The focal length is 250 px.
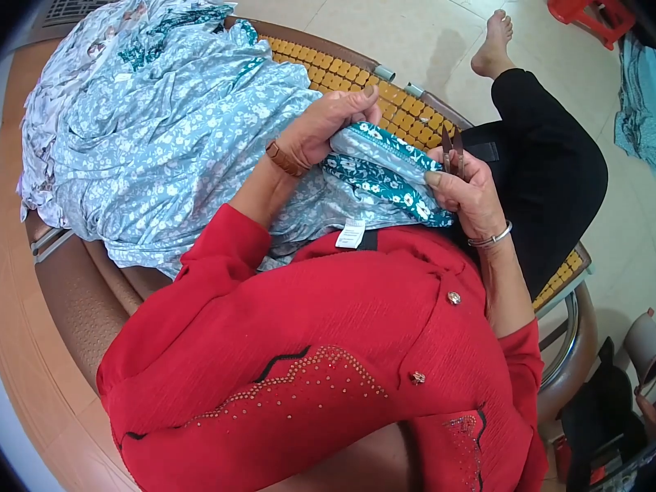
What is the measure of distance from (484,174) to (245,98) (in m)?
0.295

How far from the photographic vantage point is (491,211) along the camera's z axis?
21.0 centimetres

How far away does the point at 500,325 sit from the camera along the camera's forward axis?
0.245 metres

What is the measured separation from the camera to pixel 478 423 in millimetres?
119

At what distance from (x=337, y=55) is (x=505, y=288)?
1.512 ft

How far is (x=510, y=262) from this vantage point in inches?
8.99

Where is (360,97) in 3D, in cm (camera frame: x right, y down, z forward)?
(3.1, -14.4, 21.2)

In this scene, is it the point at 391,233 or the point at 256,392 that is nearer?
the point at 256,392

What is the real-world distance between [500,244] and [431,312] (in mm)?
141

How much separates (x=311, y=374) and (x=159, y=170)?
308 mm

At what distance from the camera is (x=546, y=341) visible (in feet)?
1.328

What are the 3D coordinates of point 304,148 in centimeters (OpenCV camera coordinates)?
(-2.4, -10.0, 24.5)

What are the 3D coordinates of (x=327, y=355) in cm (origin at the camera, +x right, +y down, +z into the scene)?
(0.0, 5.9, 12.7)

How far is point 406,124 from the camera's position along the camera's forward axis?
378mm

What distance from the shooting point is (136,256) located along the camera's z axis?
29.2cm

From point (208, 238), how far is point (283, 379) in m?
0.216

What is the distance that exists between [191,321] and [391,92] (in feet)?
1.442

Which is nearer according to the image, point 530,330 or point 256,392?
point 256,392

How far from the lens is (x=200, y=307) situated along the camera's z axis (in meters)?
0.149

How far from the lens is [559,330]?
389 millimetres
